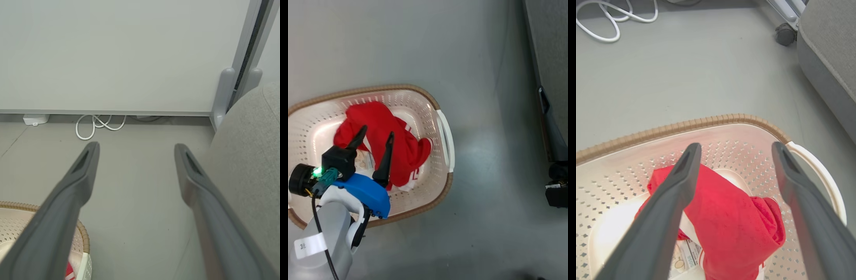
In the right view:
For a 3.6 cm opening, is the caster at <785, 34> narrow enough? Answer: no
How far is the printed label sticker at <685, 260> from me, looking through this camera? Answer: 26.8 cm
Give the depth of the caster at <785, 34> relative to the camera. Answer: 56.2 cm
